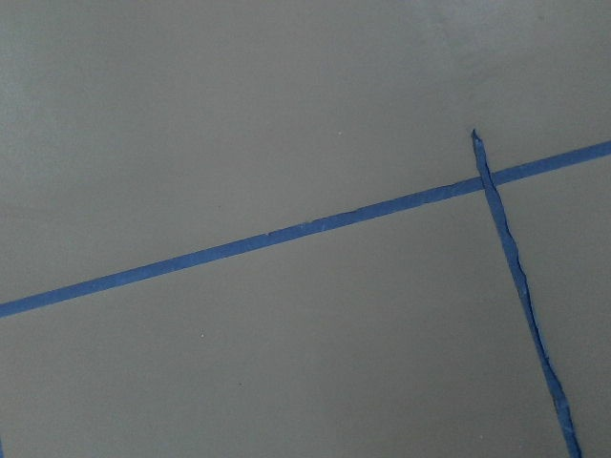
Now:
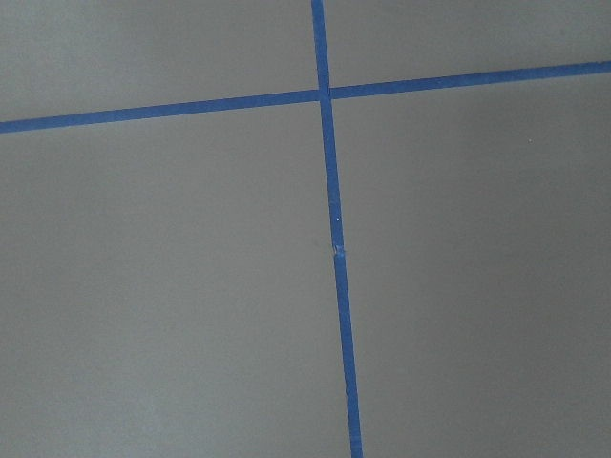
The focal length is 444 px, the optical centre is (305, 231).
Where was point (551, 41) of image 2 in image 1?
[215, 218]
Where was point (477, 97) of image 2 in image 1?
[145, 293]
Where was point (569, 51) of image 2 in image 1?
[236, 224]
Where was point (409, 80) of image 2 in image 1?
[69, 286]
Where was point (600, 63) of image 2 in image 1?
[271, 232]
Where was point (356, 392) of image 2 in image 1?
out of view
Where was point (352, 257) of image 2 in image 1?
out of view
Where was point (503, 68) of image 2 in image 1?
[168, 255]
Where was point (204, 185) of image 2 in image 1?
out of view
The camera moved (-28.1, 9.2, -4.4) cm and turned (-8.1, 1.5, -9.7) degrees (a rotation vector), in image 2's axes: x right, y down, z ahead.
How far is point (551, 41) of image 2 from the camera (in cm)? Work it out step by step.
Same point in image 1: (215, 218)
Lens distortion: small
Corrected for the turn = (215, 218) rotated by (8.1, -1.5, 9.7) degrees = (210, 138)
Parallax in x = 210 - 551 = -341 px
Pixels from centre = 210 - 305 = -95 px
Depth = (focal length × move right - pixels from centre × move ahead) / parallax = (444 × (-28.1) - (-95) × (-4.4)) / (-341) = (-12476.4 - 418) / (-341) = -12894.4 / (-341) = 37.8 cm
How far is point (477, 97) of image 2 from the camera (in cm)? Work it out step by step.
Same point in image 1: (145, 293)
Lens distortion: small
Corrected for the turn = (145, 293) rotated by (8.1, -1.5, 9.7) degrees = (130, 202)
Parallax in x = 130 - 477 = -347 px
Pixels from centre = 130 - 305 = -175 px
Depth = (focal length × move right - pixels from centre × move ahead) / parallax = (444 × (-28.1) - (-175) × (-4.4)) / (-347) = (-12476.4 - 770) / (-347) = -13246.4 / (-347) = 38.2 cm
